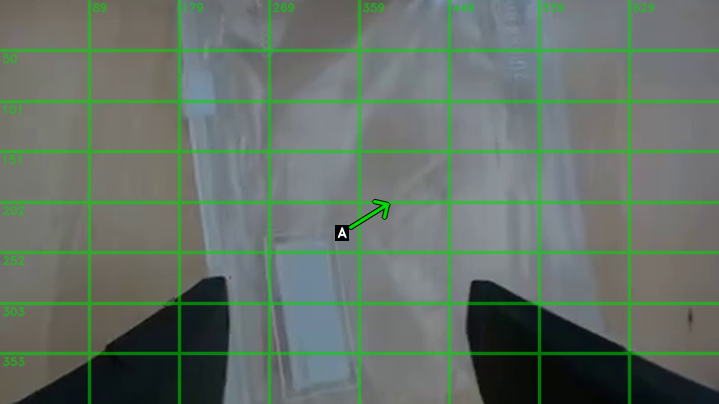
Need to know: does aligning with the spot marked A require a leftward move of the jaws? No.
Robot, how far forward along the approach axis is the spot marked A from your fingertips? 0.088 m.
